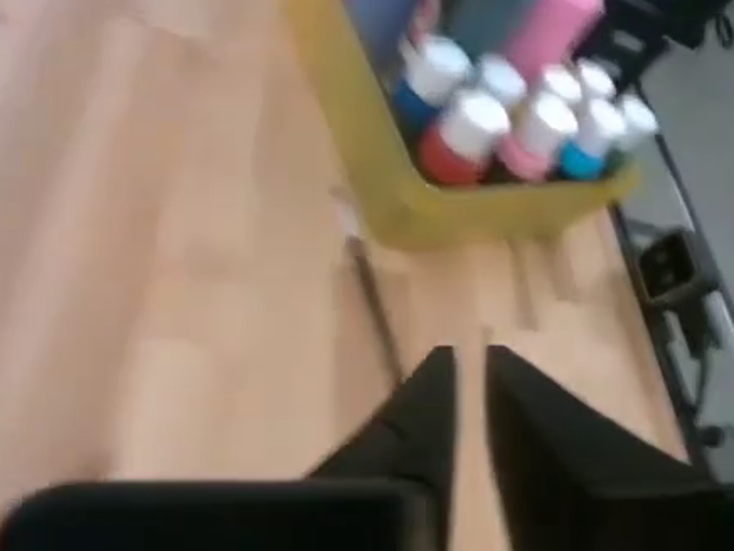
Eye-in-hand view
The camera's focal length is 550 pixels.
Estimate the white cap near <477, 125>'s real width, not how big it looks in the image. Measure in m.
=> 0.029 m.
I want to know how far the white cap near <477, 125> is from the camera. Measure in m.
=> 0.270 m.
